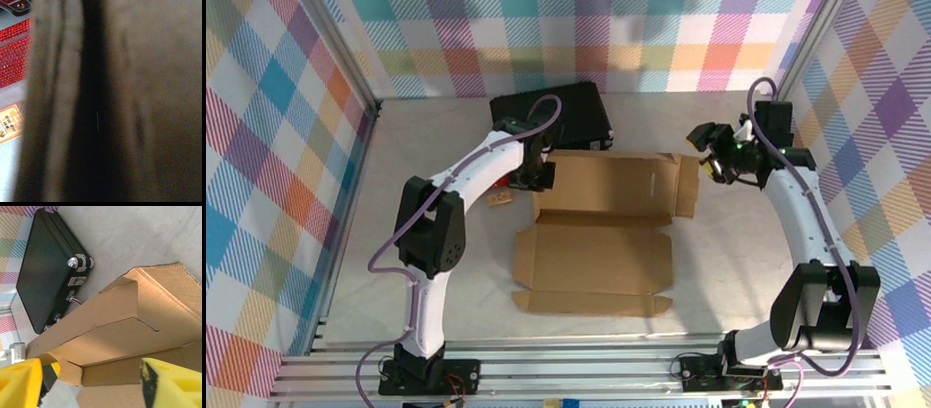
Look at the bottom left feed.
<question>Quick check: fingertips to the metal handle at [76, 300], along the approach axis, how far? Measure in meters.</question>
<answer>The forward distance from the fingertips along the gripper's axis to the metal handle at [76, 300] is 0.310 meters.</answer>
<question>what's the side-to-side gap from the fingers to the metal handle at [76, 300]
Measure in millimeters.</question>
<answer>For the fingers to line up with the metal handle at [76, 300], the hand should shift 31 millimeters to the left.</answer>
